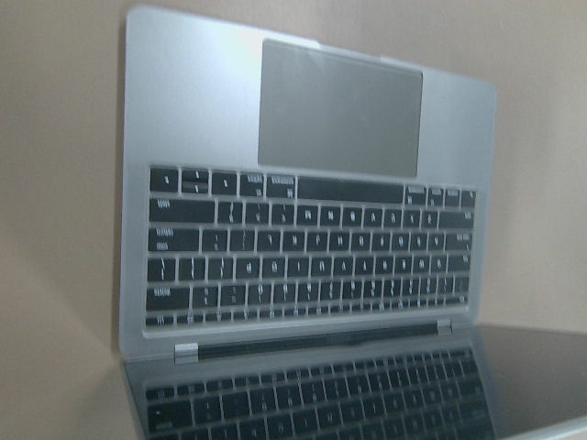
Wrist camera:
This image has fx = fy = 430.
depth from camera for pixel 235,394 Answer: 24.5 cm.
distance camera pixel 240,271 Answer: 29.4 cm.
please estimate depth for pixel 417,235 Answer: 35.5 cm.
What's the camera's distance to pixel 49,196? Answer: 24.9 cm.
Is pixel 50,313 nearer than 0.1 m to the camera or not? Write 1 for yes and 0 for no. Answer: 0
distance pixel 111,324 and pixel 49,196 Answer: 8.7 cm.
